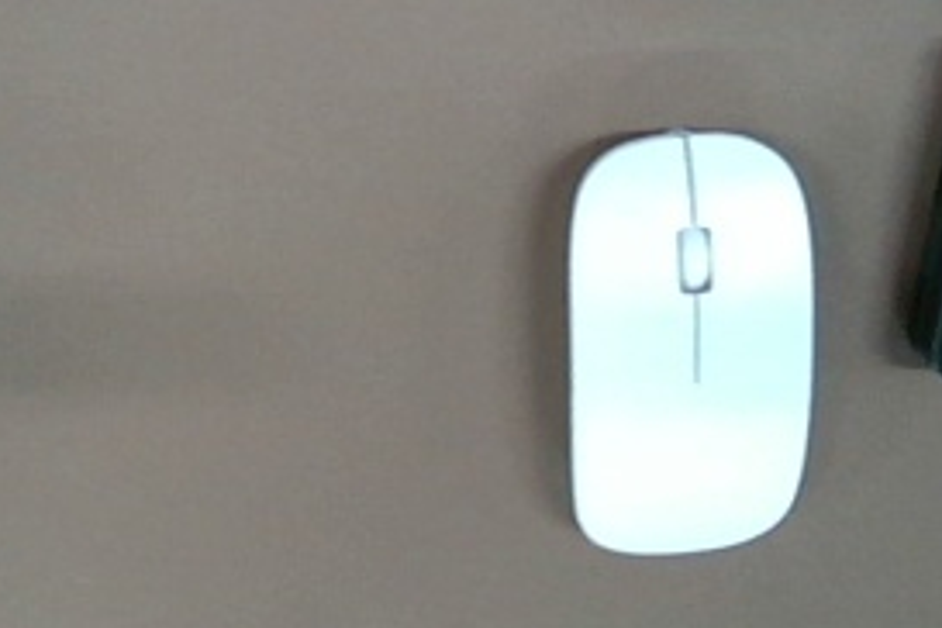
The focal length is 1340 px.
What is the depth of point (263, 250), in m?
0.328
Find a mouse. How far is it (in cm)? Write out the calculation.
Position in the image: (691, 301)
Edges: (571, 341), (812, 341)
Size in the image = 812 - 571 = 241 px
Physical size ≈ 5.6 cm
Distance = focal length · physical size / size in the image = 1340 · 5.6 / 241 = 31.1 cm
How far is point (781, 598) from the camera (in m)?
0.362
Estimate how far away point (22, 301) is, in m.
0.332
